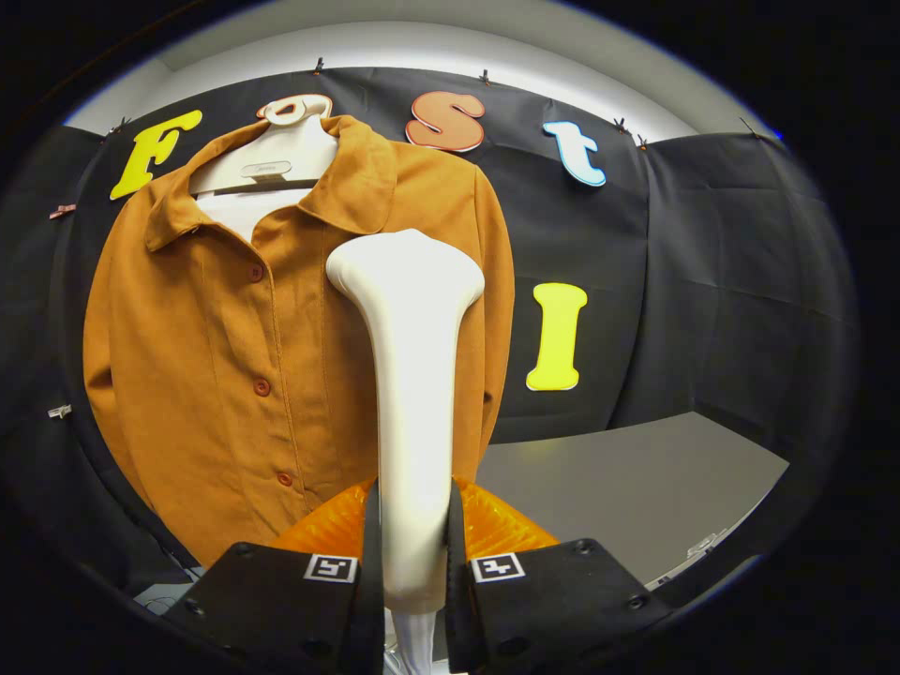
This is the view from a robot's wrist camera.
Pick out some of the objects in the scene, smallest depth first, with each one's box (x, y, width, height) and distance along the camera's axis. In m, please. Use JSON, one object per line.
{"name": "brown button-up shirt", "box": [83, 115, 431, 451], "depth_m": 0.203}
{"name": "blue and white letter", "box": [543, 121, 63, 66], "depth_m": 0.586}
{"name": "yellow letter", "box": [527, 283, 60, 108], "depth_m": 0.697}

